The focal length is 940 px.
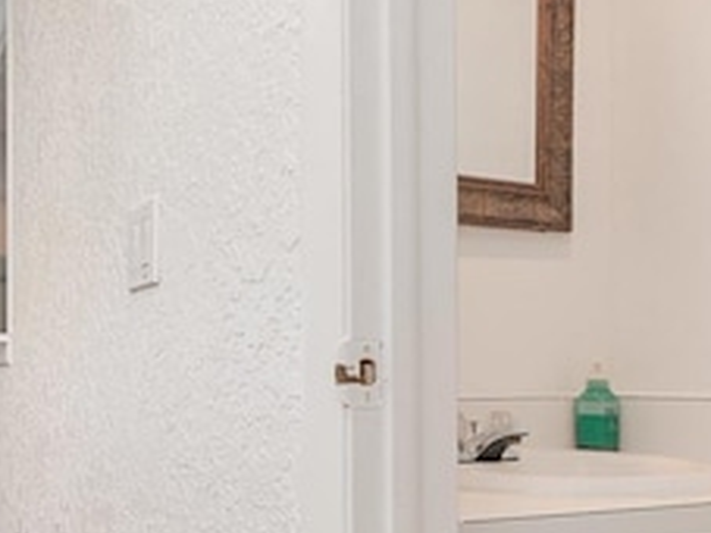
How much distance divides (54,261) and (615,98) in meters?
1.21

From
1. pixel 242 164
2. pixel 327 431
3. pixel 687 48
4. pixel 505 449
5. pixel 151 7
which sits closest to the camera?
pixel 327 431

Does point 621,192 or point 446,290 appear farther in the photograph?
point 621,192

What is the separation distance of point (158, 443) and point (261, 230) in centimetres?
43

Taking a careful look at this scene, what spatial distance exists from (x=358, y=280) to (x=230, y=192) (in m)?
0.31

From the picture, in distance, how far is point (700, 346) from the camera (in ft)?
6.19

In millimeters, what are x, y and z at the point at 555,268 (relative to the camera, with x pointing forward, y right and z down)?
(1992, 396, 9)

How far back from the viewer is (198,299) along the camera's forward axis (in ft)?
3.81

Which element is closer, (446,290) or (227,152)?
(446,290)

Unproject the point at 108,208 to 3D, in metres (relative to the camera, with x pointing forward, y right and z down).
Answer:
(1.53, -0.41, -0.09)

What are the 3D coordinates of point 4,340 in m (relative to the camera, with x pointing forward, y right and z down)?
(2.24, -0.87, 0.18)

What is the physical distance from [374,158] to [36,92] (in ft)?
4.69

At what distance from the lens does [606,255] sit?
206 cm

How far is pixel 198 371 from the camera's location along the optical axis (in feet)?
3.78

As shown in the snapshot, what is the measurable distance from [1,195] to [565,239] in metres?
1.97

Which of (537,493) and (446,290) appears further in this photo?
(537,493)

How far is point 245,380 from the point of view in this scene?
1034 millimetres

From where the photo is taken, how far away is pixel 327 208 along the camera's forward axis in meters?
0.87

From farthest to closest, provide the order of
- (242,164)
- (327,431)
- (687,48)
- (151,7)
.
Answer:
(687,48) → (151,7) → (242,164) → (327,431)

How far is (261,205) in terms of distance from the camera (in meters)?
1.01

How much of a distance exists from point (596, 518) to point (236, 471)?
1.33 ft

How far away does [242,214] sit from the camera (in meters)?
1.06

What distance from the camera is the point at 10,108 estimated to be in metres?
2.29
